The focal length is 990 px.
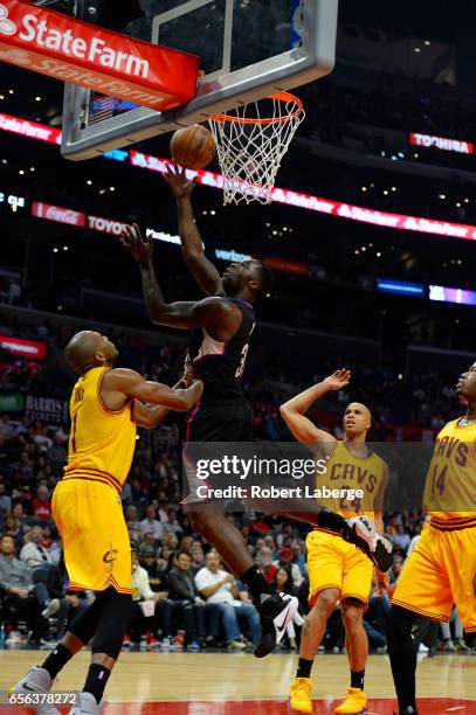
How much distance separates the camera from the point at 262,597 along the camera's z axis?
5484mm

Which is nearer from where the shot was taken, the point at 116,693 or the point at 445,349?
the point at 116,693

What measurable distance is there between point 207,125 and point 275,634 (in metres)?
5.06

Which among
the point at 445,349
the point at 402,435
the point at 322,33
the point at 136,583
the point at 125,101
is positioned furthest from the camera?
the point at 445,349

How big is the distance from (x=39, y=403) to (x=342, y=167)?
614 inches

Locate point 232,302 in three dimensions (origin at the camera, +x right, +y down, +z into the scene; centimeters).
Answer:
(-3, -32, 569)

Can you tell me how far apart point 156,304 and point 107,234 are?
25.3 metres

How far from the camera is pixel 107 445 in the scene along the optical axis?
5570 millimetres

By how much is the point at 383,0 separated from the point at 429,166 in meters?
9.78

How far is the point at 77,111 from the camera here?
21.5 ft

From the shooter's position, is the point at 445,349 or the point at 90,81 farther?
the point at 445,349

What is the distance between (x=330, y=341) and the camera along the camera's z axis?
1398 inches

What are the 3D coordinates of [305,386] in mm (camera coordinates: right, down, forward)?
(2101, 887, 30672)

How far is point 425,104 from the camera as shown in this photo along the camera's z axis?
3675 centimetres

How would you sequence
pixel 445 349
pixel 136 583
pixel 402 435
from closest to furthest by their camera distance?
1. pixel 136 583
2. pixel 402 435
3. pixel 445 349

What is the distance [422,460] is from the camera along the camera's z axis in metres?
26.7

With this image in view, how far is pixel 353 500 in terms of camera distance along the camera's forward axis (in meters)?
6.87

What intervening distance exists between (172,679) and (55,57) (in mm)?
5305

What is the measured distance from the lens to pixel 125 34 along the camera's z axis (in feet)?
20.1

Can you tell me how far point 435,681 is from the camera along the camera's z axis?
361 inches

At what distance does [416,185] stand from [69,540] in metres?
30.2

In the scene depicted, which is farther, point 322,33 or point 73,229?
point 73,229

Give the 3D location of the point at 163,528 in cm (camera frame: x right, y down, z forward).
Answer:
(-116, 266, 1538)
